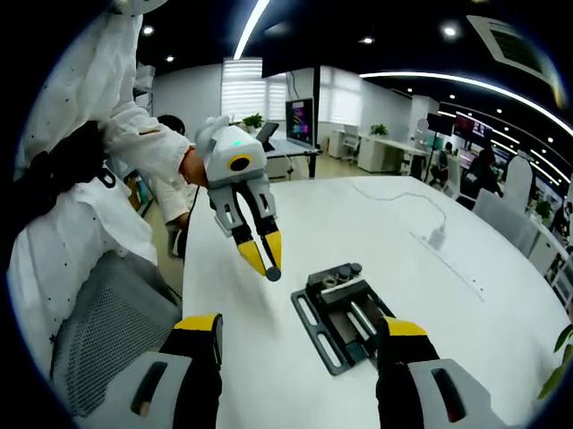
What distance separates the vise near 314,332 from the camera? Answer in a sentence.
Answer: Along the camera's viewing axis, the vise near 314,332 is 23.6 cm out.
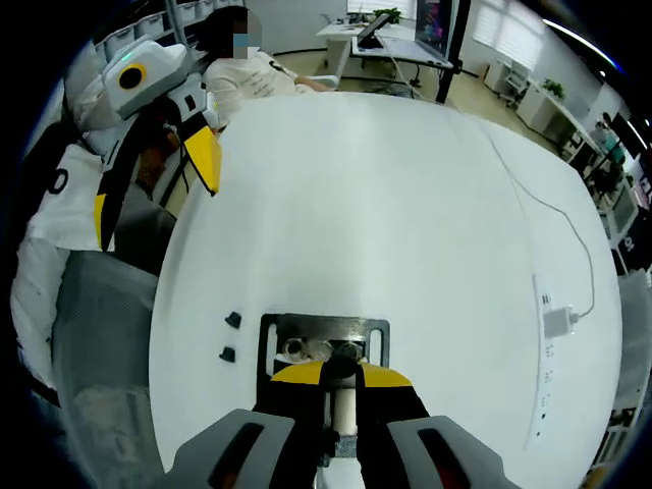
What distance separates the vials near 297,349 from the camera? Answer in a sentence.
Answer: Along the camera's viewing axis, the vials near 297,349 is 16.6 cm out.
